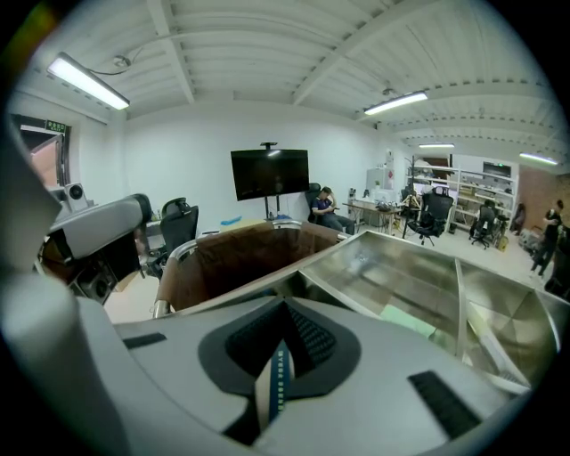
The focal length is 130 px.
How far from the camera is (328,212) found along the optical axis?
8.337 ft

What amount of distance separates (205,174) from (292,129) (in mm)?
1824

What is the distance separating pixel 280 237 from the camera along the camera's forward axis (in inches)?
20.66

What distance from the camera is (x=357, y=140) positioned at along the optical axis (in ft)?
9.21

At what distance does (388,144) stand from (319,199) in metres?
3.34

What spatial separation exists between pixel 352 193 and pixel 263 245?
3333 mm

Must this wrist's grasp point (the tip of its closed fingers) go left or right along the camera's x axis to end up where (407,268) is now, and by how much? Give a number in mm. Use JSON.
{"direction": "right", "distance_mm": 286}

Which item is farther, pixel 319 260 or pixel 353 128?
pixel 353 128

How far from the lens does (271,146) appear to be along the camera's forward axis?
225.8 cm

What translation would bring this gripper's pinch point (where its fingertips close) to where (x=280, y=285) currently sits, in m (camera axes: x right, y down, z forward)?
(0.002, 0.030, 0.075)

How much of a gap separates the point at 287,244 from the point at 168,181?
2576 mm

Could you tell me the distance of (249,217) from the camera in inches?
100.71

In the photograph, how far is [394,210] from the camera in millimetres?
1891

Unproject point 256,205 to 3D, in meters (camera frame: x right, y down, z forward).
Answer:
(-0.533, -0.410, 2.524)

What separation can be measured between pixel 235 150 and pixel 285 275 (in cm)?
252.7

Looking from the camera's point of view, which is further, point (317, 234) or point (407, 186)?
point (407, 186)

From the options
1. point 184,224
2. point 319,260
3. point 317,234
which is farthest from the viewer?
point 184,224

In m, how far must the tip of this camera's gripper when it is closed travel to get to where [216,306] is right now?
0.10

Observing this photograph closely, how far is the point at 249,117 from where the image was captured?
1.98 metres

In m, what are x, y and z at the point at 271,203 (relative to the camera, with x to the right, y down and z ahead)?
(-0.251, -0.456, 2.610)

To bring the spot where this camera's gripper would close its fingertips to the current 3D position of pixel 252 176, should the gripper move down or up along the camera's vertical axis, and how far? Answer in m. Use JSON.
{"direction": "up", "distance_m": 0.818}

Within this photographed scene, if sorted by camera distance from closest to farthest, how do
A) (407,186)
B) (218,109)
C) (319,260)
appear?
1. (319,260)
2. (218,109)
3. (407,186)

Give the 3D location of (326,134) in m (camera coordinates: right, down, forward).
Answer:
(0.917, -1.988, 2.517)

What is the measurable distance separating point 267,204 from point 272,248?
6.660ft

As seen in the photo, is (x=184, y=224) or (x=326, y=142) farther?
(x=326, y=142)

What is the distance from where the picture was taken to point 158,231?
6.635ft

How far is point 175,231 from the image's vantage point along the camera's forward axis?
3.576ft
